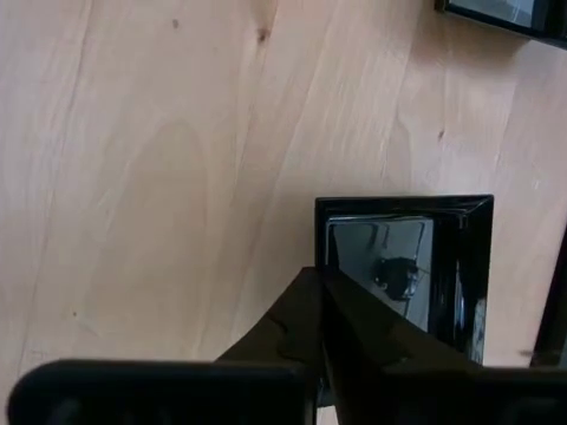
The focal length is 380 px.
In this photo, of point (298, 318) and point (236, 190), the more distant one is point (236, 190).
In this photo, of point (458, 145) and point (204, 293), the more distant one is point (458, 145).
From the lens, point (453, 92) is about 139 millimetres away.
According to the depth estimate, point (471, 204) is 127 millimetres from the camera.
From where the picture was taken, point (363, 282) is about 122 millimetres away.
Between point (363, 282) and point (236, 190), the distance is 49 millimetres.
